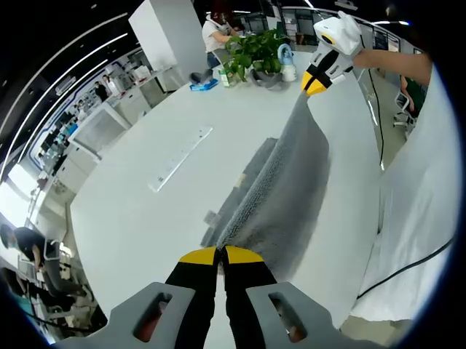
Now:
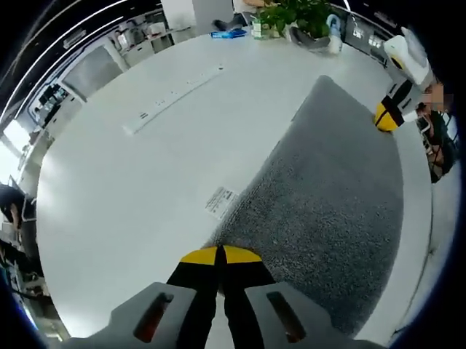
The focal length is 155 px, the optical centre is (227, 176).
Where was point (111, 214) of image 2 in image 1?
[157, 235]
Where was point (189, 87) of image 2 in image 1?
[184, 156]
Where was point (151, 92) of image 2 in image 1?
[160, 159]
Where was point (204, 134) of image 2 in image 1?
[198, 189]
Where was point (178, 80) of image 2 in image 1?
[176, 148]
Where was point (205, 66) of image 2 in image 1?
[191, 133]
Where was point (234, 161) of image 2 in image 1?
[213, 201]
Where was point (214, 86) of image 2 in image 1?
[199, 154]
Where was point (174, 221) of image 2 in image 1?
[190, 232]
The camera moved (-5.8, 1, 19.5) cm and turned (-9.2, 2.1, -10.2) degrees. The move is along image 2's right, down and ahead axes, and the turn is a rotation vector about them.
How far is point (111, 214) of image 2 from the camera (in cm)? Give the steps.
In image 1: (157, 235)
Lens distortion: too large to triangulate
Depth ≈ 15.5 cm
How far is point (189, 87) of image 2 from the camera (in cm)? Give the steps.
In image 1: (184, 156)
Lens distortion: too large to triangulate
Depth ≈ 26.4 cm
